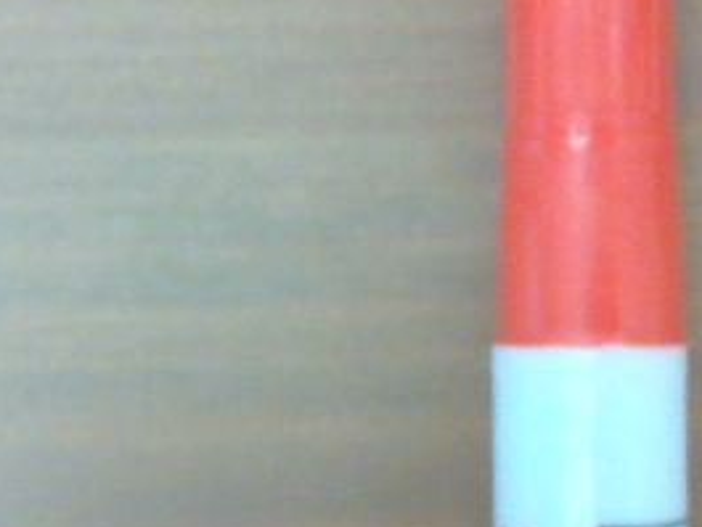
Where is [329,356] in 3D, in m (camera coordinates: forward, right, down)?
(0.157, -0.002, 0.009)

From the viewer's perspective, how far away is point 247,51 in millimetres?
154

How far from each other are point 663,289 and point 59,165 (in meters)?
0.058

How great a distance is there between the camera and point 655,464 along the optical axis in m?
0.146

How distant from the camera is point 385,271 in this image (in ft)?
0.514

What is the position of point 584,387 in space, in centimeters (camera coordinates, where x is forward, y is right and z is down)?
(14.4, 2.0, 1.1)

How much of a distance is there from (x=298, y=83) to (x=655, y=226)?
0.118 feet

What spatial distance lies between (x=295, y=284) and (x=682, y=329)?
0.036 m

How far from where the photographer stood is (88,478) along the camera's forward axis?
15.7 cm

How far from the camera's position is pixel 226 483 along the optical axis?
15.8cm

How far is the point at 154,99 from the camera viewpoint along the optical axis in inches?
6.07

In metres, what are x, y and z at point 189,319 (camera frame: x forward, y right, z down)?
(0.156, -0.016, 0.005)

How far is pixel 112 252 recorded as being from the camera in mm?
155

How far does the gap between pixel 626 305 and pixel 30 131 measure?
58 mm

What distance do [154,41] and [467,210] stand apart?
0.113 feet

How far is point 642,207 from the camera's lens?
0.478 ft

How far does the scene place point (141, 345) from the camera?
15.6cm
